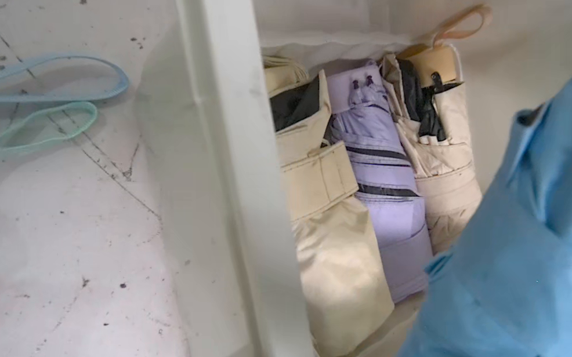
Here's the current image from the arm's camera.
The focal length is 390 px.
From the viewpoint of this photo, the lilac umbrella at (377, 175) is 10.2 in away.
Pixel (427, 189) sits 11.5 in from the camera.
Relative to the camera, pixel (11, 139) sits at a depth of 7.3 in.
